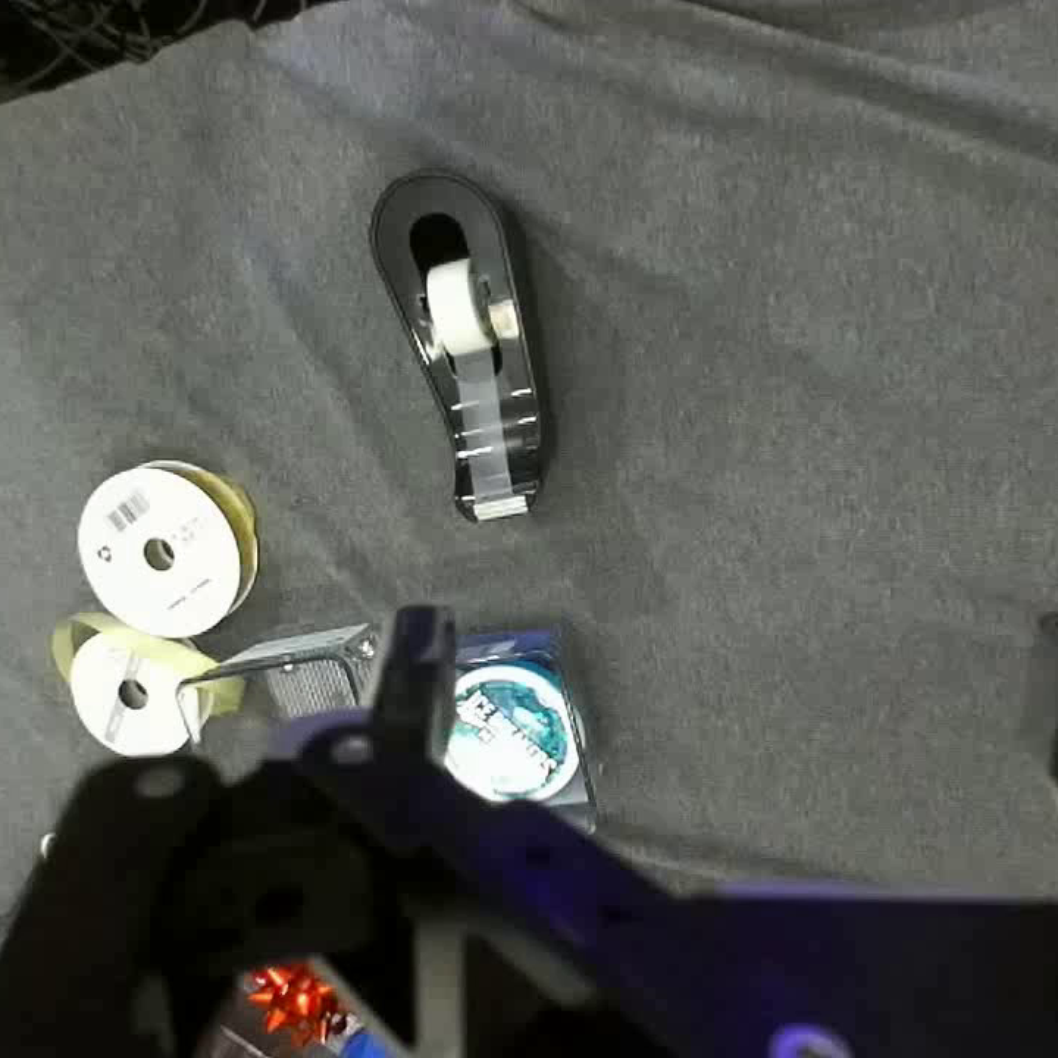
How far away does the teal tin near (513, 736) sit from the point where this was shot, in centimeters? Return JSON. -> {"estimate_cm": 55.5}
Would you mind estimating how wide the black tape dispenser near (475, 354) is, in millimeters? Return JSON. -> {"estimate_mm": 57}
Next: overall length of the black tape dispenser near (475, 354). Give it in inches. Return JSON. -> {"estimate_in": 6.7}
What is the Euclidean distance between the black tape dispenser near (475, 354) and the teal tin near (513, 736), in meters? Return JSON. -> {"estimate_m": 0.195}
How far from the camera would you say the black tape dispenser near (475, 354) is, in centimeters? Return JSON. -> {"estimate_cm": 51.3}
